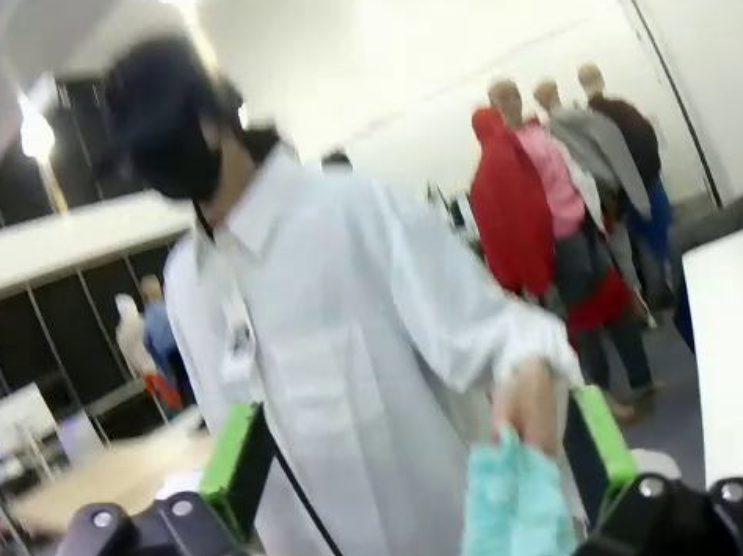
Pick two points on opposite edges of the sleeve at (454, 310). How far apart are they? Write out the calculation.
True span ≈ 12.8 cm
Edges: (419, 351), (486, 273)
Span in the image = √((486 - 419)² + (351 - 273)²) = 103 px
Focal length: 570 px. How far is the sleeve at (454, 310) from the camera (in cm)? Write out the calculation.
Distance from the camera = focal length · true span / span in the image = 570 · 12.8 / 103 = 70.8 cm
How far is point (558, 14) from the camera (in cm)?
464.4
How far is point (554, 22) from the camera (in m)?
4.67
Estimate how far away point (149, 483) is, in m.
0.48
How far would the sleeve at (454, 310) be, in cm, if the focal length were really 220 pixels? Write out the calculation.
Distance from the camera = focal length · true span / span in the image = 220 · 12.8 / 103 = 27.3 cm
